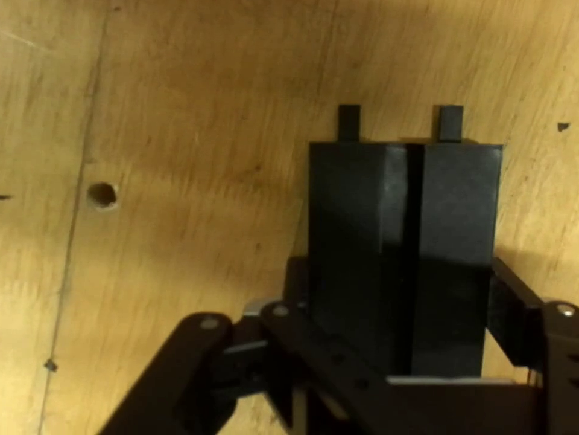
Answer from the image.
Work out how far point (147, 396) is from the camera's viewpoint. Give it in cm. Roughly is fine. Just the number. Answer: 9
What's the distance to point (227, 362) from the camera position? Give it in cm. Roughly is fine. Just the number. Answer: 11
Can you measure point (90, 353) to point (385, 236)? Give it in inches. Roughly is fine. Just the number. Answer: 5
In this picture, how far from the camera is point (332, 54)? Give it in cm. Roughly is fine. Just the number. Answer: 15
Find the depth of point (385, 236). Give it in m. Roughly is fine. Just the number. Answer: 0.15
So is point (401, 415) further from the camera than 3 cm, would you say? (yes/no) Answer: Yes.
